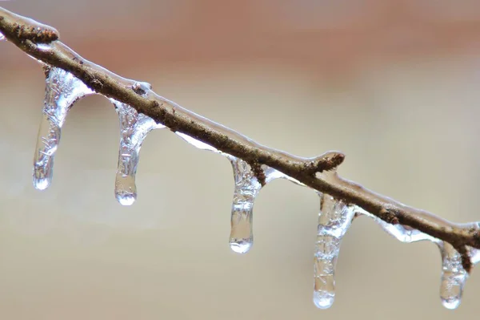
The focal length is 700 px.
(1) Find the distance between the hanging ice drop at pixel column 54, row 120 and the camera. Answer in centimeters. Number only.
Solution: 16.6
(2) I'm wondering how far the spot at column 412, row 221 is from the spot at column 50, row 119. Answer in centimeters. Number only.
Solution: 8.6
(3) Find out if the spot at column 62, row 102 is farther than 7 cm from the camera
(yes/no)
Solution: yes
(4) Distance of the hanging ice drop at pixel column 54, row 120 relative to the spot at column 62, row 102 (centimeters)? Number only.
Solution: 0.6
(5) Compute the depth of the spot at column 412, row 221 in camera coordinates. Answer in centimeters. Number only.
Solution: 15.2
